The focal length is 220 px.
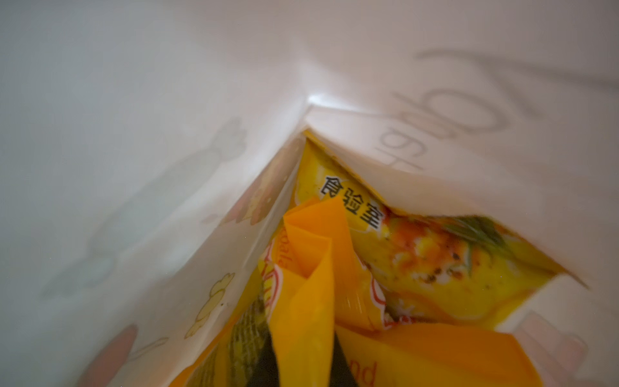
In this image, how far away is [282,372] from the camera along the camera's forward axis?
0.186 feet

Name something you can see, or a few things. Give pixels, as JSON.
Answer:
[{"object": "yellow packet", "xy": [435, 268]}, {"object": "orange packet", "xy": [308, 268]}]

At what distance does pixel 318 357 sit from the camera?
60 millimetres

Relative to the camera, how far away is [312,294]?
0.228 ft

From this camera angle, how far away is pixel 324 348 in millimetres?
63

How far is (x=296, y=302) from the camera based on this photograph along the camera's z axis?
2.78 inches

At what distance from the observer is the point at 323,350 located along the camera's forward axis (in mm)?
62

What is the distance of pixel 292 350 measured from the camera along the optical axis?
6.1cm

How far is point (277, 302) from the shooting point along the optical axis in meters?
0.074
